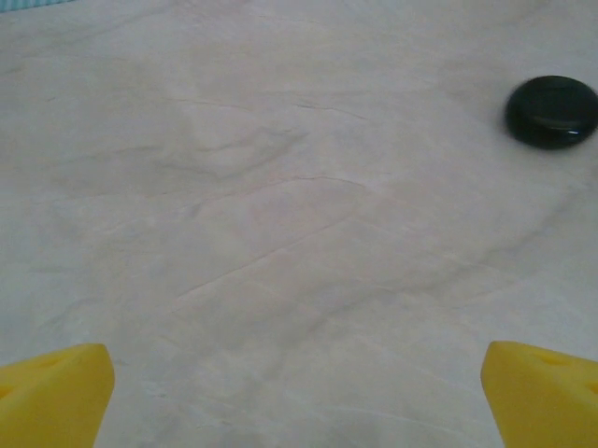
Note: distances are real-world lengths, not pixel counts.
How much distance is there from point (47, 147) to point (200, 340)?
0.628 ft

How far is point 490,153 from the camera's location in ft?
0.701

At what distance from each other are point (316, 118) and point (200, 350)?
0.161 meters

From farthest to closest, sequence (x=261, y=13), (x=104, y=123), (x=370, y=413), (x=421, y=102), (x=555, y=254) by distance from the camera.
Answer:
(x=261, y=13), (x=104, y=123), (x=421, y=102), (x=555, y=254), (x=370, y=413)

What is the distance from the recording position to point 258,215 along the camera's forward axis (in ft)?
0.684

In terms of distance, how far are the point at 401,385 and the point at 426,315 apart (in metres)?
0.034

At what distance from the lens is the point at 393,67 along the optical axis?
26.4cm

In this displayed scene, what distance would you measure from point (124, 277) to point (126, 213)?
44mm

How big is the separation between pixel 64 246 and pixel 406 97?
0.234 m

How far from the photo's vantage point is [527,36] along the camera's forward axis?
26.6cm

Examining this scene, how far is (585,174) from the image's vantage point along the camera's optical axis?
200mm

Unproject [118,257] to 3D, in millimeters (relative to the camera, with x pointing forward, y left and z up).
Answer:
(204, 98, -18)

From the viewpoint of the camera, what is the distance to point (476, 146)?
0.218 metres

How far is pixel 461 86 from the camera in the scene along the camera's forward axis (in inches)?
9.69

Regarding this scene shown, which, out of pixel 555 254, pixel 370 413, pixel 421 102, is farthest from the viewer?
pixel 421 102

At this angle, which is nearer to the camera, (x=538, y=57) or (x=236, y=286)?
(x=236, y=286)

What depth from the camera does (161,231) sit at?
0.687 feet

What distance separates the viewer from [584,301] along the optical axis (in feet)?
0.540

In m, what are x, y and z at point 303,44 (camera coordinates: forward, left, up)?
(0.290, -0.008, 0.144)

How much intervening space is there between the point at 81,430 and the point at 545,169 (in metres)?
0.239

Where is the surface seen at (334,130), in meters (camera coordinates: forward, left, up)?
(0.237, -0.026, 0.062)

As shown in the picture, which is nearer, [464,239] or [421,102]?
[464,239]

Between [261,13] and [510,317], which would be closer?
[510,317]
